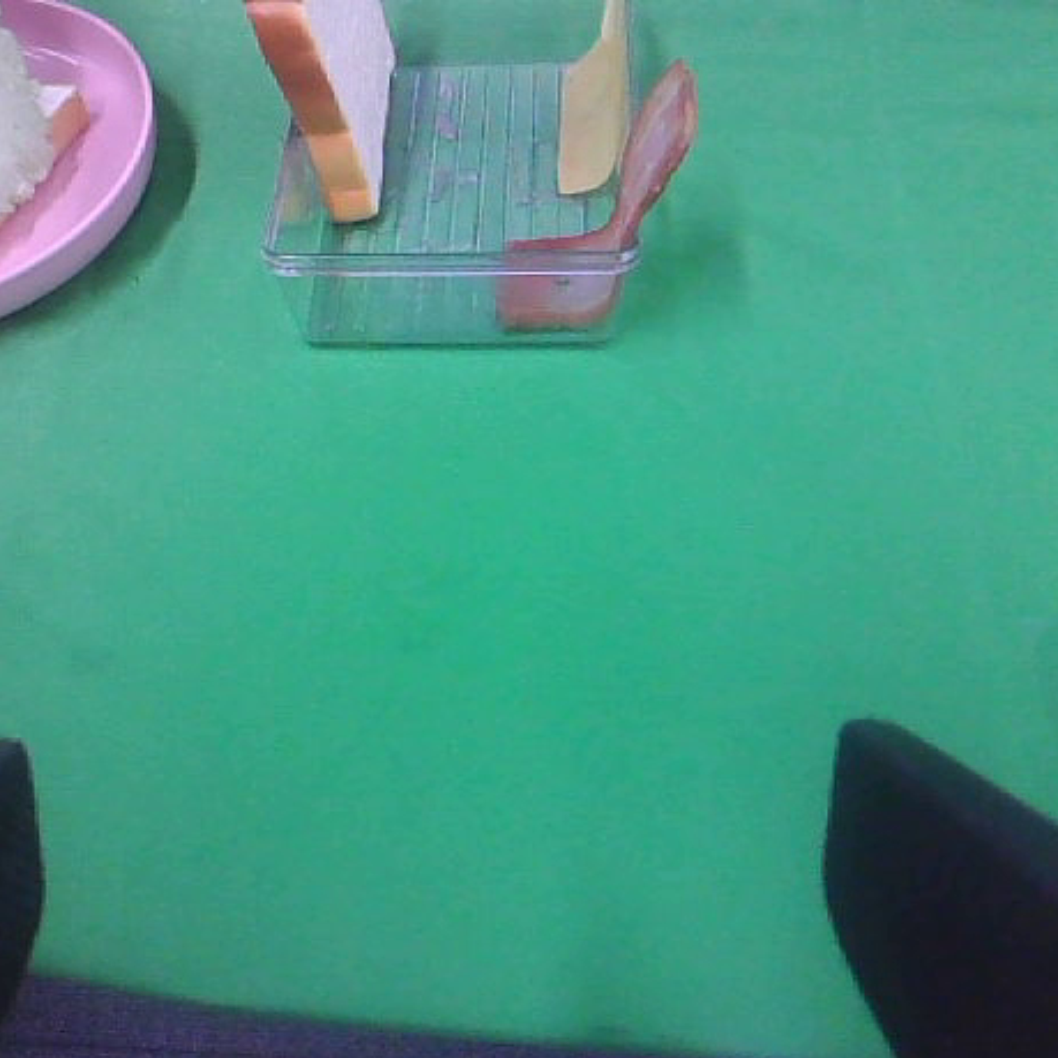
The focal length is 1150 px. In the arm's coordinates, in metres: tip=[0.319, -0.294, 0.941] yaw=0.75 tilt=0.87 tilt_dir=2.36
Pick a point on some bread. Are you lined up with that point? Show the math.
Bread: pixel (326, 47)
Going straight down, the gripper lands at: (436, 1016)
Offset right in the picture ≈ -0.037 m
Offset up in the picture ≈ 0.319 m
Picture right, in the arm's axes = (cos(yaw), sin(yaw)) = (cos(0.75), sin(0.75)) = (0.732, 0.682)
Picture up, in the arm's axes = (-sin(yaw), cos(yaw)) = (-0.682, 0.732)
Move = offset right × picture right + offset up × picture up = -0.037 × (0.732, 0.682) + 0.319 × (-0.682, 0.732) = (-0.245, 0.208) m
Target = tip + move = (0.319, -0.294) + (-0.245, 0.208) = (0.074, -0.086) m
Distance to move = √((-0.245)² + 0.208²) = 0.321 m
Lined up (within 0.02 m)? 0.321 ≥ 0.02, so no
